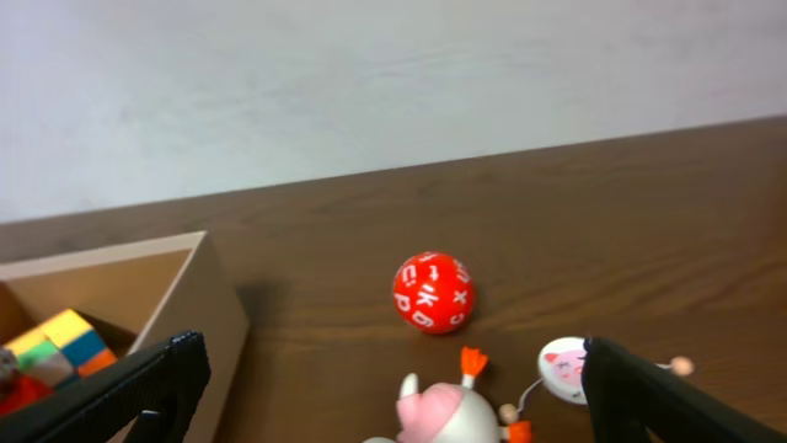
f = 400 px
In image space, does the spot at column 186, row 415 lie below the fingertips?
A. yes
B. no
A.
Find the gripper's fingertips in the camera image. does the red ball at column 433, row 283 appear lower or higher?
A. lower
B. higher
B.
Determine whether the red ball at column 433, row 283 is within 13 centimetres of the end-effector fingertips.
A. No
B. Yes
A.
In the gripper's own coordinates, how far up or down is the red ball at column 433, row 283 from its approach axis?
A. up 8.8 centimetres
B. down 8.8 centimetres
B.
